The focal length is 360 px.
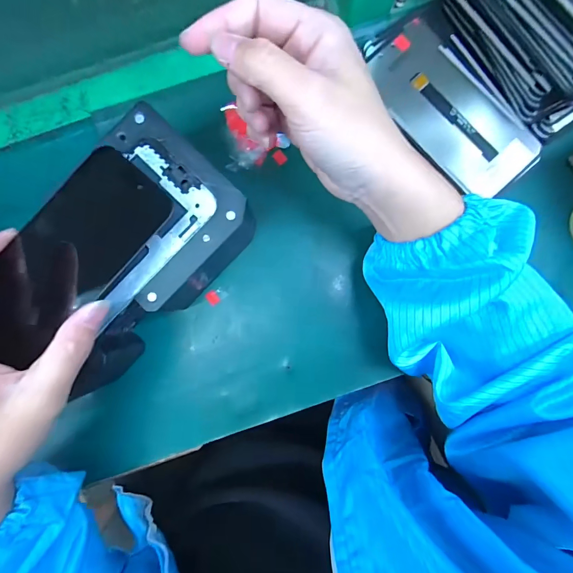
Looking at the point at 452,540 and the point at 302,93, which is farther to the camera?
the point at 452,540

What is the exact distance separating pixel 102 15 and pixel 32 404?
35.5 cm

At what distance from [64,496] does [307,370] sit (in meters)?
0.196

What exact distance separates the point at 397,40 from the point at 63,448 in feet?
1.452

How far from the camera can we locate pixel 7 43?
1.175 feet

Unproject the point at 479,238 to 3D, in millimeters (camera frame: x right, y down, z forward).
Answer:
(113, -28, 210)

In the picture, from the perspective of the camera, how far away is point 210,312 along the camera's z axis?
318 millimetres

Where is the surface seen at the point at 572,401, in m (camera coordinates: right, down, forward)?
(0.186, 0.075, 0.235)

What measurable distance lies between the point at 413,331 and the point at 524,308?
0.073 m

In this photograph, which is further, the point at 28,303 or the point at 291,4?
the point at 28,303

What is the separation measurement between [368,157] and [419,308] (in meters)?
0.101

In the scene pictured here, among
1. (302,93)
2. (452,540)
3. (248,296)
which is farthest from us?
(248,296)

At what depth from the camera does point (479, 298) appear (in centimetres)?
21.1

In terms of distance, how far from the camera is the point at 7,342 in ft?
0.834

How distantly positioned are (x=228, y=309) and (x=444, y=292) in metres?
0.177

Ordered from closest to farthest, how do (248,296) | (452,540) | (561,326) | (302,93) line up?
(302,93)
(452,540)
(561,326)
(248,296)

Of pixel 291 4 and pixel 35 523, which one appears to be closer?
pixel 291 4

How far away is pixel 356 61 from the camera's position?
0.196 meters

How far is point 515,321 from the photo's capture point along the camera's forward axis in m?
0.236

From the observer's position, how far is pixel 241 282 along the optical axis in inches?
12.68

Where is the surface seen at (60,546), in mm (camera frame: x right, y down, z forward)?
(-165, 190, 263)

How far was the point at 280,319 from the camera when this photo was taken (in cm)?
31.9

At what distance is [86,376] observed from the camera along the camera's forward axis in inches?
9.92
